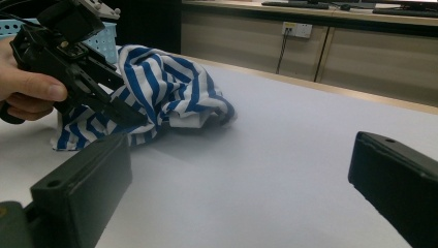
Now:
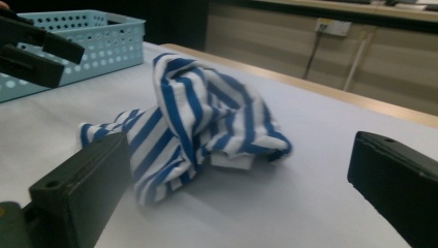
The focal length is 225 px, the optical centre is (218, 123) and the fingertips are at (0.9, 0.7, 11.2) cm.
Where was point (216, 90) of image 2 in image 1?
[171, 70]
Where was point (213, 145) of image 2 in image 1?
[167, 107]
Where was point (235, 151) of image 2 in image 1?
[183, 110]
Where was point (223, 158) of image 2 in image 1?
[178, 119]
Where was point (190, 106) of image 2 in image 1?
[148, 82]
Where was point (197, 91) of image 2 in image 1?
[154, 70]
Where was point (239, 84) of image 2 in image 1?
[189, 63]
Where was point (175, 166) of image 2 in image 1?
[140, 126]
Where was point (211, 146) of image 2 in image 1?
[165, 108]
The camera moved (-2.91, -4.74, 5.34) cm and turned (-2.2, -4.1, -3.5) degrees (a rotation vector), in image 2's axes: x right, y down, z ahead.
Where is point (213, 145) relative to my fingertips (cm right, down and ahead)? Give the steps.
In image 1: (167, 107)
Lens distortion: small
With the camera's turn undone = (167, 107) rotated by (2.2, 4.1, 3.5) degrees = (185, 96)
Shift in y = 96 − 145 = -49 px
Pixels from centre = 96 − 123 = -27 px
Depth = (focal length × move down − pixels from centre × move ahead) ÷ shift = (225 × (-4.74) − (-27) × 5.34) ÷ (-49) = (-1066.5 − (-144.18)) ÷ (-49) = -922.32 ÷ (-49) = 18.8 cm
Right of the camera = (x − centre x) × depth ÷ focal length = (213 − 218) × 18.8 ÷ 225 = -0.4 cm
Down from the camera = (y − centre y) × depth ÷ focal length = (145 − 123) × 18.8 ÷ 225 = 1.8 cm
From the fingertips = (right, down, depth) − fingertips = (-0.4, 1.8, 18.8) − (0.9, 0.7, 11.2) = (-1.3, 1.1, 7.6) cm
Between the fingers? no
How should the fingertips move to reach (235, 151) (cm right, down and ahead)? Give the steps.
In image 1: (183, 110)
Lens distortion: small
With the camera's turn undone = (183, 110) rotated by (2.2, 4.1, 3.5) degrees = (200, 100)
Shift in y = 100 − 151 = -51 px
Pixels from centre = 100 − 123 = -23 px
Depth = (focal length × move down − pixels from centre × move ahead) ÷ shift = (225 × (-4.74) − (-23) × 5.34) ÷ (-51) = (-1066.5 − (-122.82)) ÷ (-51) = -943.68 ÷ (-51) = 18.5 cm
Right of the camera = (x − centre x) × depth ÷ focal length = (235 − 218) × 18.5 ÷ 225 = 1.4 cm
Down from the camera = (y − centre y) × depth ÷ focal length = (151 − 123) × 18.5 ÷ 225 = 2.3 cm
From the fingertips = (right, down, depth) − fingertips = (1.4, 2.3, 18.5) − (0.9, 0.7, 11.2) = (0.5, 1.6, 7.3) cm
Between the fingers? no
